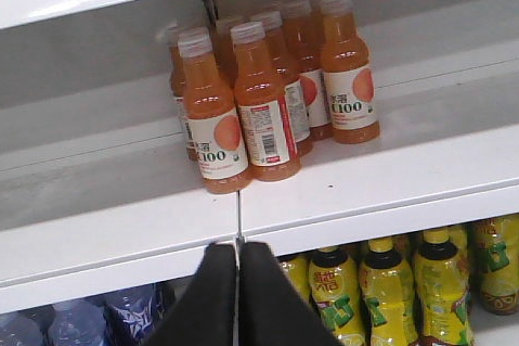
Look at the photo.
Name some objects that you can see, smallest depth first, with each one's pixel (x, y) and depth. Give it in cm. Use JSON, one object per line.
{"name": "orange juice bottle", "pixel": [209, 103], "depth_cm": 64.4}
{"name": "orange juice bottle", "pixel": [259, 91], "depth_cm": 64.5}
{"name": "orange drink bottle", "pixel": [224, 54], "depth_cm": 66.8}
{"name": "orange drink bottle", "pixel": [283, 62], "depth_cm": 68.4}
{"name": "orange drink bottle", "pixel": [177, 75], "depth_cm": 73.2}

